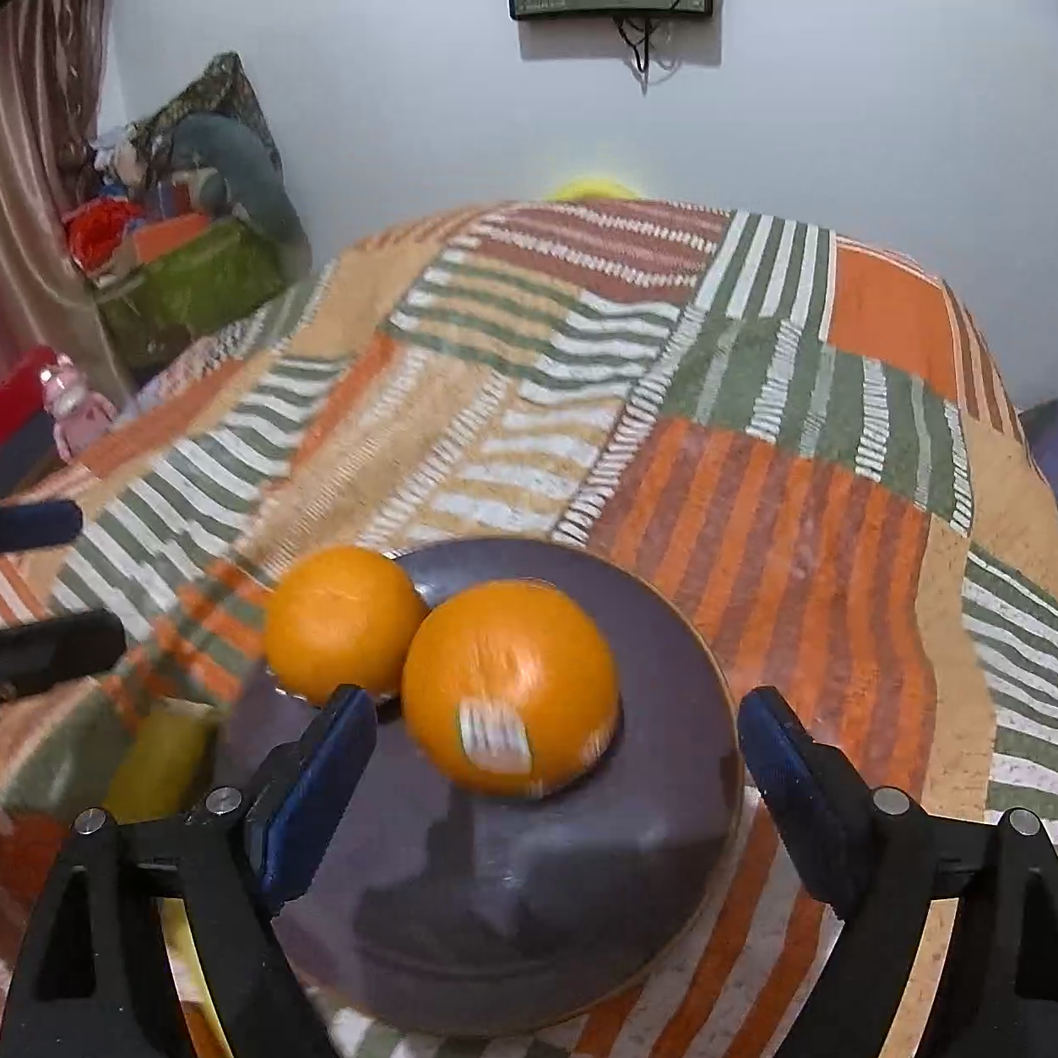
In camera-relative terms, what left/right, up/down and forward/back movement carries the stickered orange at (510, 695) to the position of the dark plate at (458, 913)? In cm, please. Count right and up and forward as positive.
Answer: -1.9, -7.7, 0.2
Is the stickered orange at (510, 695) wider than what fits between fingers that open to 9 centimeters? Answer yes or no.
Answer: no
